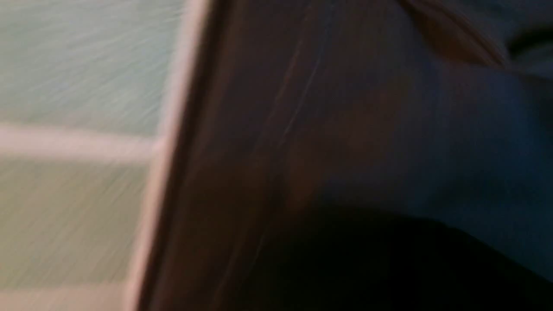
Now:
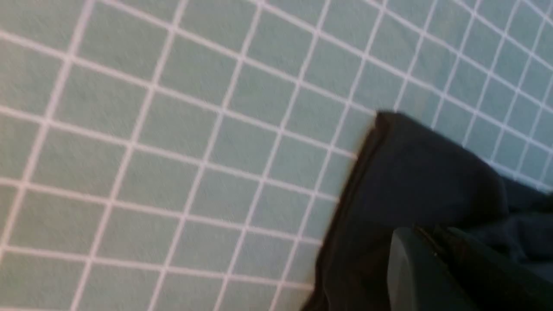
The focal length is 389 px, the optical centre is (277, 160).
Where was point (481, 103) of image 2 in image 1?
out of view
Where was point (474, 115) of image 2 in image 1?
out of view
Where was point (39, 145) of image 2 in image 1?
out of view
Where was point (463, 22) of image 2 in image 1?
out of view
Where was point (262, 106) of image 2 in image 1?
out of view
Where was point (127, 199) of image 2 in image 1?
out of view
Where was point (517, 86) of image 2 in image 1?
out of view
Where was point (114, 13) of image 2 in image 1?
out of view
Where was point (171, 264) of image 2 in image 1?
out of view
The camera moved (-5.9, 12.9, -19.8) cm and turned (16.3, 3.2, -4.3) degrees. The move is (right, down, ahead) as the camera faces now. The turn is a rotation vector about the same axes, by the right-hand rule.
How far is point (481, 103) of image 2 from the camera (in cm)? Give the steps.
Same point in image 1: out of view, so can't triangulate
Depth ≈ 37.8 cm
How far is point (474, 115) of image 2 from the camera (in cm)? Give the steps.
Same point in image 1: out of view, so can't triangulate
Depth ≈ 37.7 cm
